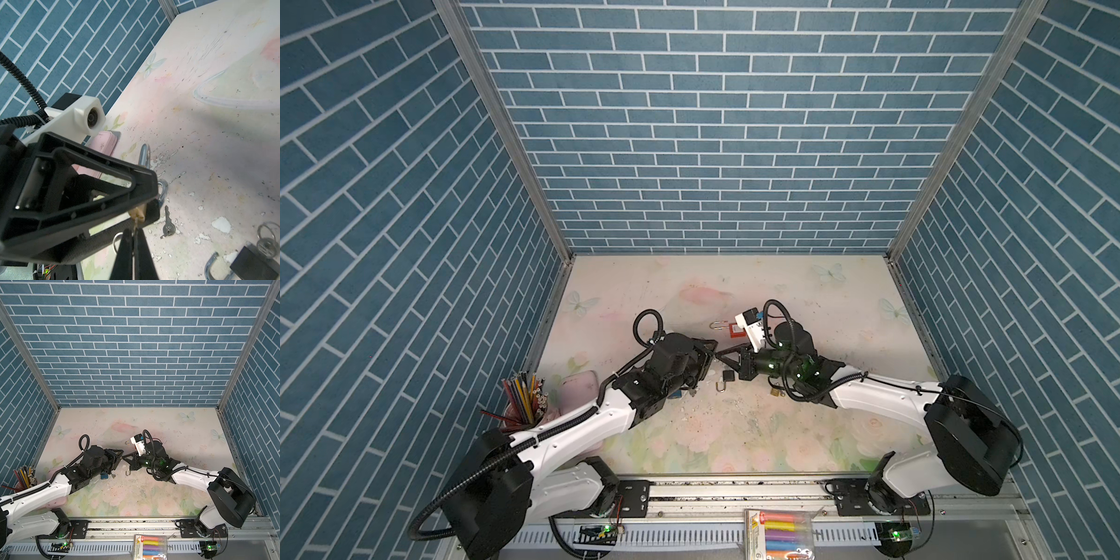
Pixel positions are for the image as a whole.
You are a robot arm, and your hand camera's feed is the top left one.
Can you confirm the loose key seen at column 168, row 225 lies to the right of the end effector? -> Yes
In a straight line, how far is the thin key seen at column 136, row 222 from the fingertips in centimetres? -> 2.1 cm
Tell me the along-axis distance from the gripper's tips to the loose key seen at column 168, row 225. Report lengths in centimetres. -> 10.6 cm
